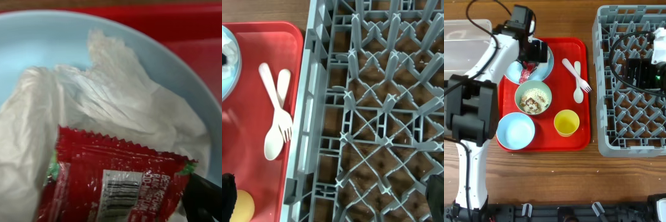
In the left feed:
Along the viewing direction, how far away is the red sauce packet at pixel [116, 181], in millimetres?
68

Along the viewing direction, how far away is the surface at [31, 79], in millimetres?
81

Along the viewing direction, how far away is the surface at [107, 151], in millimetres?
69

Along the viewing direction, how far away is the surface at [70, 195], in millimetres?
65

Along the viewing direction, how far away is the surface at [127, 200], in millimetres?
71

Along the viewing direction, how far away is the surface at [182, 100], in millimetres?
101

